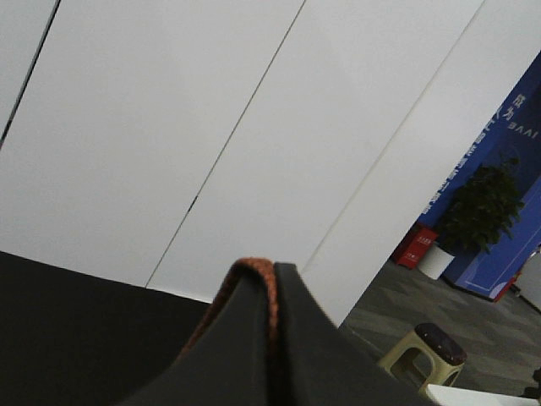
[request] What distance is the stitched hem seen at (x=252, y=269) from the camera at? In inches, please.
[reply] Estimated at 4in.
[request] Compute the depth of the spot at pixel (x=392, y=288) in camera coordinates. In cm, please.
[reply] Somewhere near 437cm.
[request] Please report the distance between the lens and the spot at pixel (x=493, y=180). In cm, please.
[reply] It's 500cm away.
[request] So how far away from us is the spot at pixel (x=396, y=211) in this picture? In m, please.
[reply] 1.31m or so.
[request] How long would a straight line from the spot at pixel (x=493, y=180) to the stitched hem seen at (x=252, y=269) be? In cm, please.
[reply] The distance is about 558cm.
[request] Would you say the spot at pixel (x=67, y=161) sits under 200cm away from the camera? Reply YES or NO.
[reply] YES
